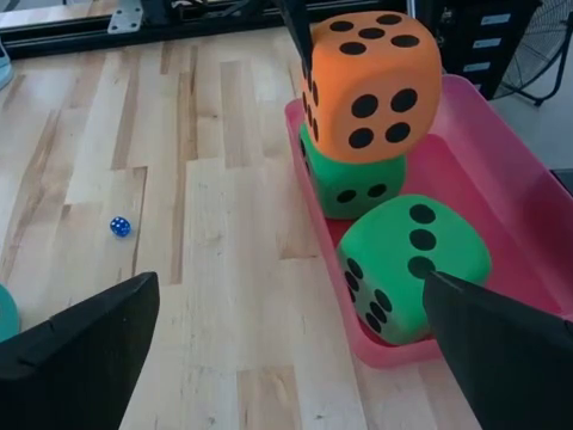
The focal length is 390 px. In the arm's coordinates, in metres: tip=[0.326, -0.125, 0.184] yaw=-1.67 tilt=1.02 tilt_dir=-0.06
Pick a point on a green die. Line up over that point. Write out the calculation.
Green die: at (411, 239)
Where the gripper would land: (292, 424)
Error right in the picture ≈ 0.082 m
Error up in the picture ≈ 0.094 m
Picture right, in the arm's axes = (cos(yaw), sin(yaw)) = (cos(-1.67), sin(-1.67)) = (-0.099, -0.995)
Picture up, in the arm's axes = (-sin(yaw), cos(yaw)) = (0.995, -0.099)
Move = error right × picture right + error up × picture up = 0.082 × (-0.099, -0.995) + 0.094 × (0.995, -0.099) = (0.085, -0.091) m
Goal = tip + move = (0.326, -0.125) + (0.085, -0.091) = (0.411, -0.216) m
Length of the move = √(0.085² + (-0.091)²) = 0.125 m
Already lined up (within 0.02 m)? 0.125 ≥ 0.02, so no
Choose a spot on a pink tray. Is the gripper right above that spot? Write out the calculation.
Pink tray: at (561, 270)
Where the gripper would land: (292, 424)
Error right in the picture ≈ 0.215 m
Error up in the picture ≈ 0.102 m
Picture right, in the arm's axes = (cos(yaw), sin(yaw)) = (cos(-1.67), sin(-1.67)) = (-0.099, -0.995)
Picture up, in the arm's axes = (-sin(yaw), cos(yaw)) = (0.995, -0.099)
Move = error right × picture right + error up × picture up = 0.215 × (-0.099, -0.995) + 0.102 × (0.995, -0.099) = (0.080, -0.224) m
Goal = tip + move = (0.326, -0.125) + (0.080, -0.224) = (0.406, -0.349) m
Length of the move = √(0.080² + (-0.224)²) = 0.238 m
Lined up (within 0.02 m)? 0.238 ≥ 0.02, so no
